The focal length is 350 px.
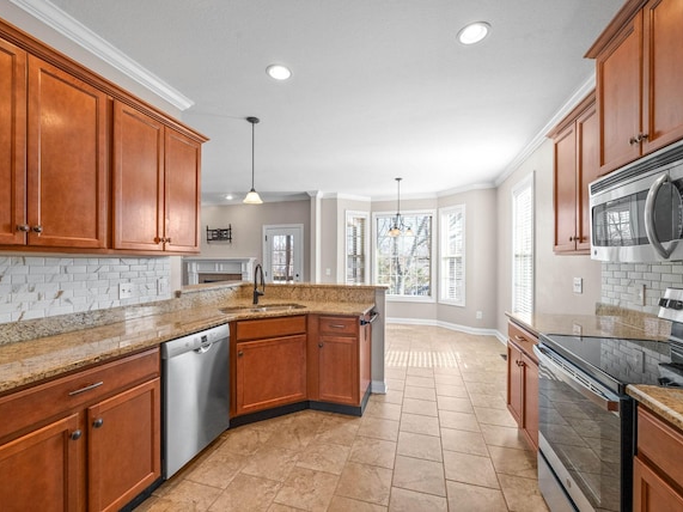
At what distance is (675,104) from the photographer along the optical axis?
1.50 metres

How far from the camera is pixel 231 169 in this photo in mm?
5191

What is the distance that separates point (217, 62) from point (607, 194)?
2.56 metres

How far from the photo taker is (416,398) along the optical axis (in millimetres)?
3333

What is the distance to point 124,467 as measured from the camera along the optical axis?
5.74 ft

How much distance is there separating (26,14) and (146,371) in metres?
2.04

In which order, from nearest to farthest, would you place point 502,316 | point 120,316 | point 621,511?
point 621,511 → point 120,316 → point 502,316

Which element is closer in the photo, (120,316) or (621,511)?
(621,511)

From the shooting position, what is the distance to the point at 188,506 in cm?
190

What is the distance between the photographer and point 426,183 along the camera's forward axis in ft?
19.7

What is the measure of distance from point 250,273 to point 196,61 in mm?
5054

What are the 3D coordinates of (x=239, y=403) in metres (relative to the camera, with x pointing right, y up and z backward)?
(-0.79, -1.14, -2.67)

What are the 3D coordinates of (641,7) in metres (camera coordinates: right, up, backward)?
(1.41, 1.17, -1.68)

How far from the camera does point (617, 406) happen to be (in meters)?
1.30

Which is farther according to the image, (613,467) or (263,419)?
(263,419)

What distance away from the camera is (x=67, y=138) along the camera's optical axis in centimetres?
178

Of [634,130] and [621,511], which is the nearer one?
[621,511]

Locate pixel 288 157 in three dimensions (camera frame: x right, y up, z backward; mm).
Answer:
(-697, 1297, -4569)

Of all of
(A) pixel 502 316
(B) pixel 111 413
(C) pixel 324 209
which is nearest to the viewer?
(B) pixel 111 413

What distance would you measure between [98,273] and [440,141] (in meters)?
3.48

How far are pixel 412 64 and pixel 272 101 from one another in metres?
1.21

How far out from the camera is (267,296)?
12.3 ft

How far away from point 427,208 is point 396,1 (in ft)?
17.0
